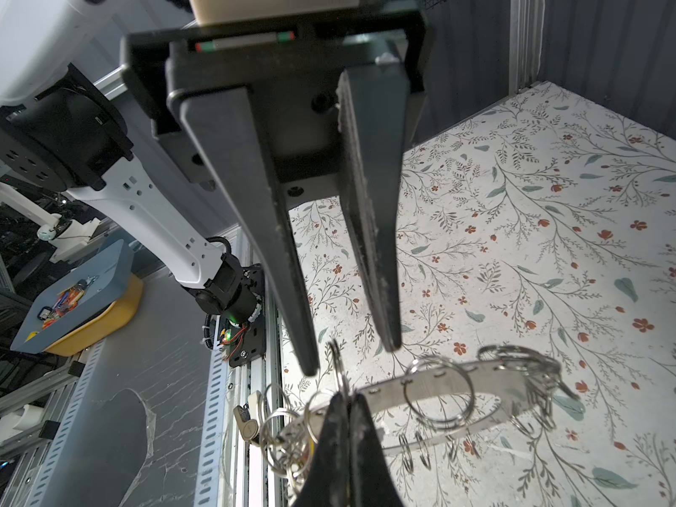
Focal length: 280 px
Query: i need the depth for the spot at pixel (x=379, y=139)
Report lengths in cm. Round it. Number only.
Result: 9
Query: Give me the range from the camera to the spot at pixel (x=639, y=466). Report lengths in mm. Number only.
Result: 258
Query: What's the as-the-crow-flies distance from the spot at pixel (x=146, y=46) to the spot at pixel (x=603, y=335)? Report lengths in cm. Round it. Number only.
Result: 46
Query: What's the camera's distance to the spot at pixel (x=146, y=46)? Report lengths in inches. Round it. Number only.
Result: 3
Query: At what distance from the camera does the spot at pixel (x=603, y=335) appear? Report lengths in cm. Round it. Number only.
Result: 32
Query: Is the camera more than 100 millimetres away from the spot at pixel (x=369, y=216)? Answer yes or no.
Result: no
